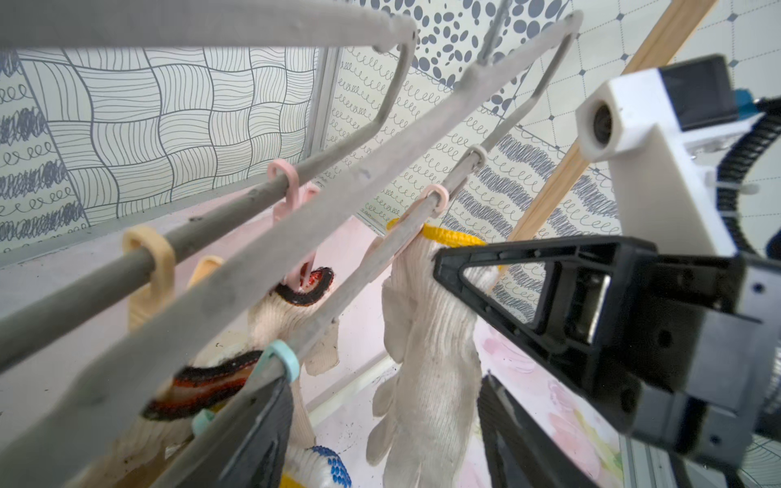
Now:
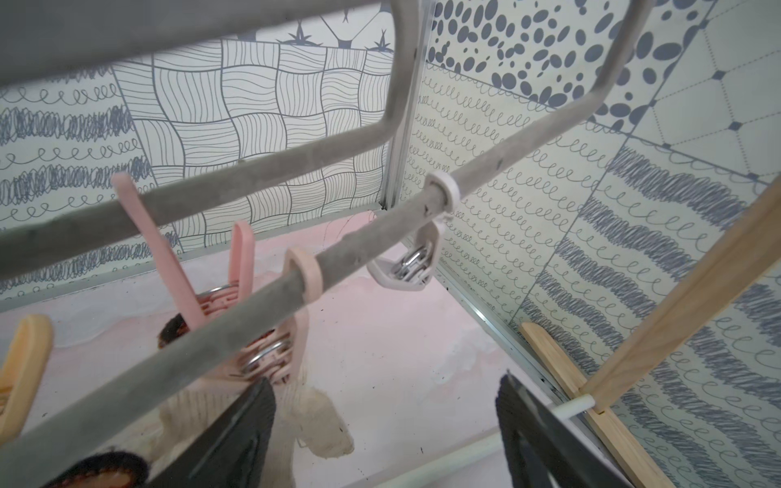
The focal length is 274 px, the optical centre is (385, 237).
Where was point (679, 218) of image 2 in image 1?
[525, 172]
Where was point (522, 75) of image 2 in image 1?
[434, 61]
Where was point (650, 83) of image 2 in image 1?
[513, 84]
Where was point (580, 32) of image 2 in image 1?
[474, 37]
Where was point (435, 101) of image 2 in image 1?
[359, 70]
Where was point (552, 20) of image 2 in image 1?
[456, 22]
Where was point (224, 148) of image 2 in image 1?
[143, 102]
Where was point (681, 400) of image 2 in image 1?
[522, 281]
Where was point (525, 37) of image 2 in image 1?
[437, 30]
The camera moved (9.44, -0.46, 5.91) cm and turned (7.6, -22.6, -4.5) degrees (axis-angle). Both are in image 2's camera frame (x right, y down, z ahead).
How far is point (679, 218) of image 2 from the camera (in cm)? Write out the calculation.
Same point in image 1: (525, 172)
Lens distortion: small
Corrected for the turn = (525, 172) rotated by (-7.6, 22.6, 4.5) degrees = (706, 213)
Shift in x = 706 - 679 = 27 px
Pixels from centre = 706 - 385 = 321 px
Depth = (focal length * move right - pixels from centre * move ahead) / shift = (274 * 9.44 - 321 * 5.91) / 27 = (2586.56 - 1897.11) / 27 = 689.45 / 27 = 25.5 cm
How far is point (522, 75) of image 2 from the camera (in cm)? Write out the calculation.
Same point in image 1: (434, 61)
Lens distortion: small, but non-square pixels can throw off triangulation
Depth by eye: about 34.2 cm
